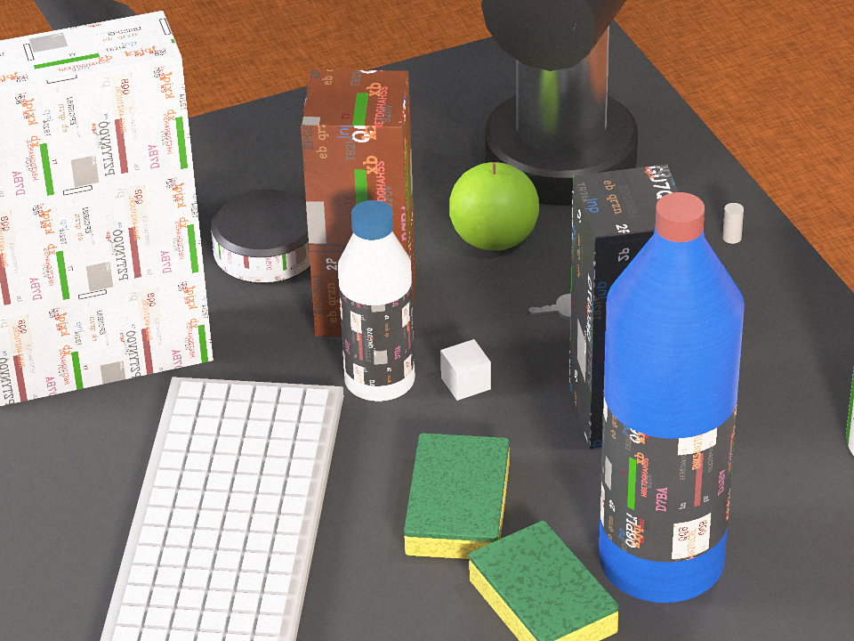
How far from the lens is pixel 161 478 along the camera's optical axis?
183.4 centimetres

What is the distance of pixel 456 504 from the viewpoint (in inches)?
70.69

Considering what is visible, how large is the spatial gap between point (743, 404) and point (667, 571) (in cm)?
21.3

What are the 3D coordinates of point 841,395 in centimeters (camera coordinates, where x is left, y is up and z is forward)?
(-31.0, -5.6, 190.9)

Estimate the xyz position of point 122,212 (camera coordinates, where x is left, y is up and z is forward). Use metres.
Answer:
(0.219, 0.078, 1.839)

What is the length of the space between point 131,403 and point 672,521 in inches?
17.68

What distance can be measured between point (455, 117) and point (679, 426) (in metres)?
0.607

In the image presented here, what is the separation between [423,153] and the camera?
7.044 feet

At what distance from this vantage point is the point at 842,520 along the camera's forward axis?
1.810 m

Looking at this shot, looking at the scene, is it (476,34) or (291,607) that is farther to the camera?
(476,34)

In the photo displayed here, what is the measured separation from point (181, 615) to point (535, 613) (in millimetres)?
240

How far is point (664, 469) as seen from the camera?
1672 millimetres

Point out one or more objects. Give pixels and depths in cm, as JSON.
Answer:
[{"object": "block", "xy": [465, 369], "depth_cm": 189.9}, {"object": "keyboard", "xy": [227, 514], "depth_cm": 180.5}]

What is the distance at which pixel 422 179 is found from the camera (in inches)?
83.47

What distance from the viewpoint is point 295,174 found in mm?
2129

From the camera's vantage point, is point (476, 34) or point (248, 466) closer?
point (248, 466)

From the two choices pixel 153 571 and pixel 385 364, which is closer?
pixel 153 571

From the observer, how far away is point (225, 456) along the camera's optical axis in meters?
1.850
